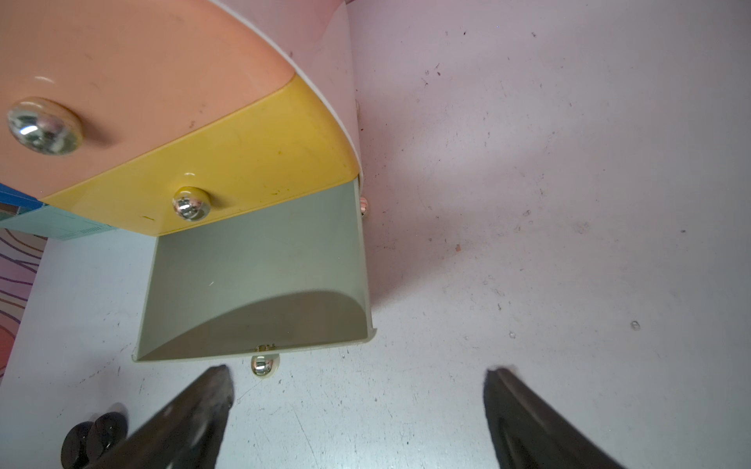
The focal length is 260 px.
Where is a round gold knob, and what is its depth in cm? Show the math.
Position in the image: (191, 201)
Edges: (191, 187), (191, 221)
Apparent size = 221 - 187 = 34 px
Actual size ≈ 2.2 cm
Depth = focal length × actual size / apparent size = 260 × 2.2 / 34 = 16.8 cm
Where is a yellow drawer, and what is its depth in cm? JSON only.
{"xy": [275, 152], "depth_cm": 15.6}
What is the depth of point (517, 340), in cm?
20.9
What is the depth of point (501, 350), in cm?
21.1
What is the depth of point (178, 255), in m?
0.268
